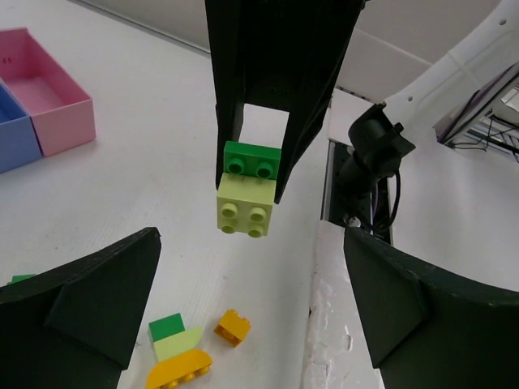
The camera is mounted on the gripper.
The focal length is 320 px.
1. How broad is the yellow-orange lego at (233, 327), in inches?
about 1.2 in
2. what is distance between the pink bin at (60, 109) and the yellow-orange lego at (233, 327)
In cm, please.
about 32.7 cm
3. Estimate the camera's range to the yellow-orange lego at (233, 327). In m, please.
about 0.334 m
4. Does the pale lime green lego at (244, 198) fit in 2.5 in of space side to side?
yep
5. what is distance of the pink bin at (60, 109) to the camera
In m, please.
about 0.378 m
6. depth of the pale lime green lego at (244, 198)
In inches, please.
about 6.9 in
